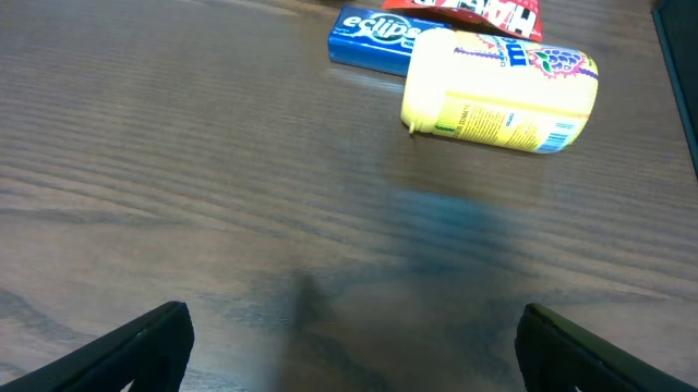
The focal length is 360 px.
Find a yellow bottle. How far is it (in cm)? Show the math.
Pixel: (500, 92)
Edge pixels: (406, 76), (593, 106)
Apparent span = √((593 - 406)² + (106 - 76)²) = 189 px
Physical span ≈ 9.2 cm
Distance from the camera = focal length × physical span / apparent span = 360 × 9.2 / 189 = 17.5 cm
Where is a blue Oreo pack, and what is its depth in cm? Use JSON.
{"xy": [372, 36], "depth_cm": 23.0}
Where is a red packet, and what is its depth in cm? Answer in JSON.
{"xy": [513, 15], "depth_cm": 24.6}
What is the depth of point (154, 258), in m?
0.184
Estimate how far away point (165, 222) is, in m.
0.193
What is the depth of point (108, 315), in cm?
17.1
